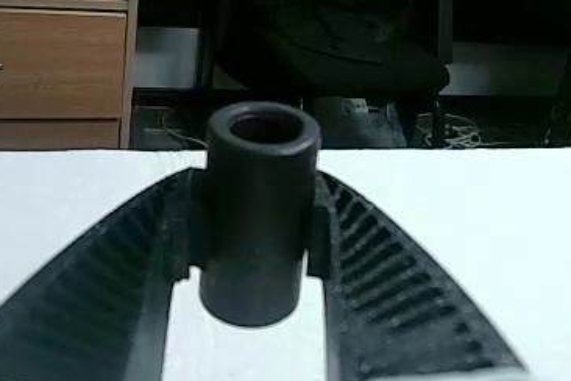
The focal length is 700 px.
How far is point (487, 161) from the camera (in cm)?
48.4
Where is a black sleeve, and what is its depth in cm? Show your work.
Location: (261, 211)
Edge pixels: (255, 327), (265, 103)
Size in pixels = √((265 − 255)² + (327 − 103)²) = 224 px
Real size ≈ 4.2 cm
Depth = focal length × real size / size in pixels = 700 × 4.2 / 224 = 13.1 cm
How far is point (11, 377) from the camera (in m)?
0.081
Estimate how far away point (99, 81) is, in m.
1.211
